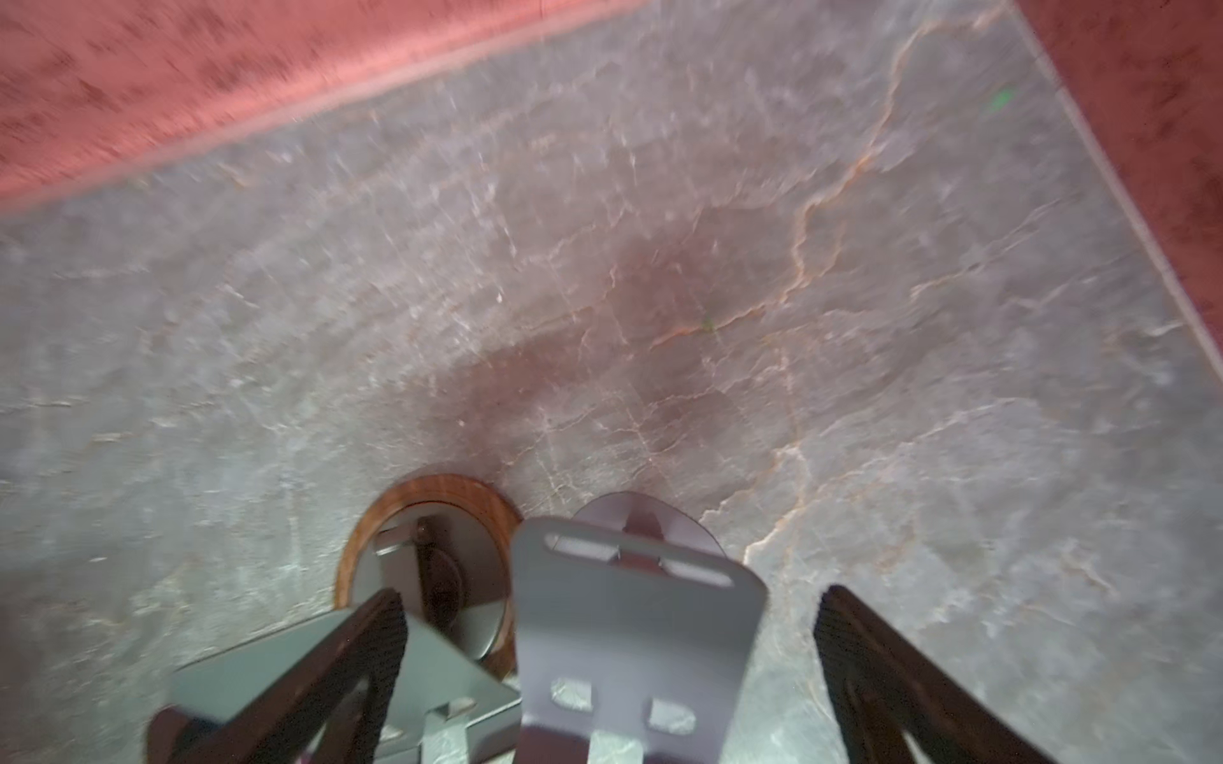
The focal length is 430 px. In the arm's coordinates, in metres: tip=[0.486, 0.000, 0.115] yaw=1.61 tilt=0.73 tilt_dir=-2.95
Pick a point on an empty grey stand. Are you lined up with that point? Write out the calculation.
Empty grey stand: at (636, 615)
Going straight down, the gripper lands at: (603, 608)
Gap right in the image ≈ 0.007 m
Gap up in the image ≈ -0.002 m
Image right, in the arm's axes = (cos(yaw), sin(yaw)) = (cos(1.61), sin(1.61)) = (-0.039, 0.999)
Image up, in the arm's axes = (-sin(yaw), cos(yaw)) = (-0.999, -0.039)
Move = gap right × image right + gap up × image up = 0.007 × (-0.039, 0.999) + (-0.002) × (-0.999, -0.039) = (0.002, 0.007) m
Goal = tip + move = (0.486, 0.000) + (0.002, 0.007) = (0.488, 0.007) m
Distance to move = √(0.002² + 0.007²) = 0.007 m
Lined up (within 0.02 m)? 0.007 < 0.02, so yes
